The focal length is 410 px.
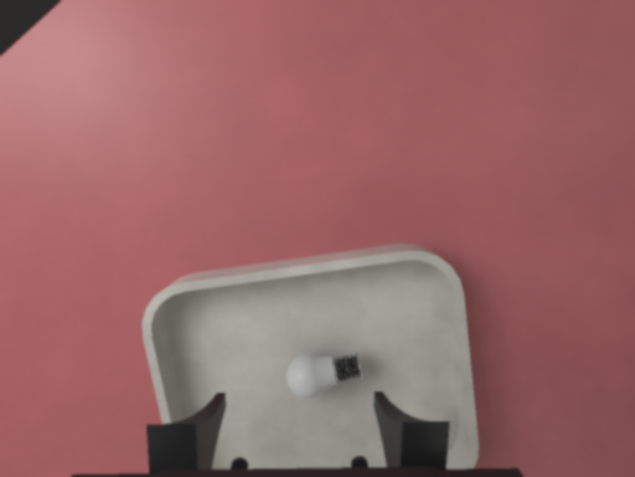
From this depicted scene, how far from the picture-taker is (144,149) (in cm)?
25.7

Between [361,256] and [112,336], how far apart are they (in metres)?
0.179

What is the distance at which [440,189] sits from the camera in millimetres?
257

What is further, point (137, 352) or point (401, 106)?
point (137, 352)

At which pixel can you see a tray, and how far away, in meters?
[319,321], 0.269 meters

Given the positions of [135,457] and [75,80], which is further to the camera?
[135,457]

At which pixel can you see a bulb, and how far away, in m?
[320, 373], 0.250 m

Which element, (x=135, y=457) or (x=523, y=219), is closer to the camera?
(x=523, y=219)

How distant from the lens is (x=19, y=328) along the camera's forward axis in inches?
10.96

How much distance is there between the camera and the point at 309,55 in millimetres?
246

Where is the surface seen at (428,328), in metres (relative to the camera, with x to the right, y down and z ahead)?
(0.073, 0.059, 0.268)

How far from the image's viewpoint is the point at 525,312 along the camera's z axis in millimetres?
268

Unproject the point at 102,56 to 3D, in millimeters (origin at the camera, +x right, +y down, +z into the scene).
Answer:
(-132, -111, 249)

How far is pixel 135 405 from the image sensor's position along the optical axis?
285 millimetres

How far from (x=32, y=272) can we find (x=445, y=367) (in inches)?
11.14

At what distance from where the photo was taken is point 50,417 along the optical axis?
288 mm

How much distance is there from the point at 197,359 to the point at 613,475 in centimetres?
30.0

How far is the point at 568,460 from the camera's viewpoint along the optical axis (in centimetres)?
28.4

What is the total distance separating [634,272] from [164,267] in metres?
0.305
